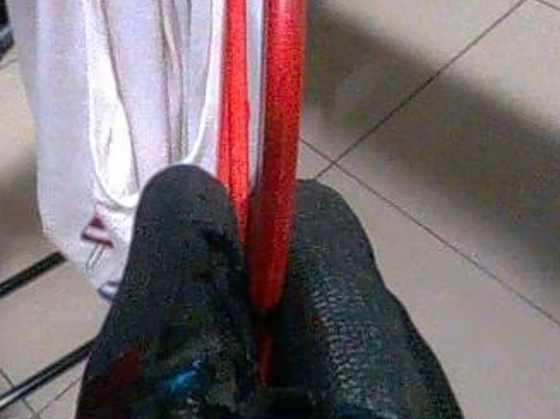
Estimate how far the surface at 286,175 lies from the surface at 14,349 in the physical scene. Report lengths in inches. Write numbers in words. thirty-four inches
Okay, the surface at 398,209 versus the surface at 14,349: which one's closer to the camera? the surface at 14,349
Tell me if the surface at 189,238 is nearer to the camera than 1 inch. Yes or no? no
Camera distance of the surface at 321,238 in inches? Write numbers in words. three inches
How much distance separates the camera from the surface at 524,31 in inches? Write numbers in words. forty-seven inches
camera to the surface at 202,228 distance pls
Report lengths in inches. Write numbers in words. three inches
